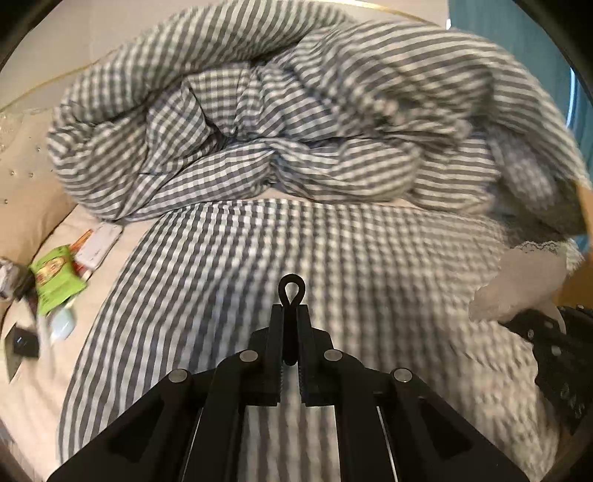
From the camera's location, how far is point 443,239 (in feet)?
0.979

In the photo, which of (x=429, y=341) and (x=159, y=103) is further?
(x=159, y=103)

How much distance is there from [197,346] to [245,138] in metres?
0.328

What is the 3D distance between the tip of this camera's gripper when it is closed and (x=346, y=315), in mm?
124

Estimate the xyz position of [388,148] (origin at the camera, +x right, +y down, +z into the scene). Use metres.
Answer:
(0.159, -0.168, 0.312)

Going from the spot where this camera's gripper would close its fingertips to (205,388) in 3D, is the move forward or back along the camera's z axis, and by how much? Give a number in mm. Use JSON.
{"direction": "back", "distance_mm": 73}

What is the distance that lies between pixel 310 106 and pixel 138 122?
0.275 m

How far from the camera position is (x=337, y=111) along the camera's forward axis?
282mm

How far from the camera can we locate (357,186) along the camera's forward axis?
1.091ft

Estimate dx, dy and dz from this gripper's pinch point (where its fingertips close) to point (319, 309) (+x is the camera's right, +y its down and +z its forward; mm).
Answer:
(34, 25, 109)

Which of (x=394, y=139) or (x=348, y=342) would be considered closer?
(x=348, y=342)

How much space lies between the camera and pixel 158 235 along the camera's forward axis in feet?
1.046

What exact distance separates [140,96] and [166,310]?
308 mm

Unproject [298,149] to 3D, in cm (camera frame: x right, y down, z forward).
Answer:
(1.5, -16.4, 33.3)

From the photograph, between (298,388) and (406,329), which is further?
(406,329)

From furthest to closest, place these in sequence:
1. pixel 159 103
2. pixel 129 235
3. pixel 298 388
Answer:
pixel 129 235
pixel 159 103
pixel 298 388

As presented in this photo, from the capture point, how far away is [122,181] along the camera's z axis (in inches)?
11.18

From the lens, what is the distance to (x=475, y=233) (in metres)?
0.295

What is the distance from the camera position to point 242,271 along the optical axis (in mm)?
281

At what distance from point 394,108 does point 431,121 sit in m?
0.062

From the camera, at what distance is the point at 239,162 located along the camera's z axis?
0.330m

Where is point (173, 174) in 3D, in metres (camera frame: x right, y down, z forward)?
(-0.193, -0.133, 0.333)

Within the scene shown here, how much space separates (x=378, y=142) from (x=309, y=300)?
270mm

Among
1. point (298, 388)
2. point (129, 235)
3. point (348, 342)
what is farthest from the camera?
point (129, 235)

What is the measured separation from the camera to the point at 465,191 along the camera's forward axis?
0.305m

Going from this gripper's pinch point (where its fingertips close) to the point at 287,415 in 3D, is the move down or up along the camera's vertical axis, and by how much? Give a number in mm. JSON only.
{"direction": "down", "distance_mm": 110}

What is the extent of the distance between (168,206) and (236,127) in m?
0.177
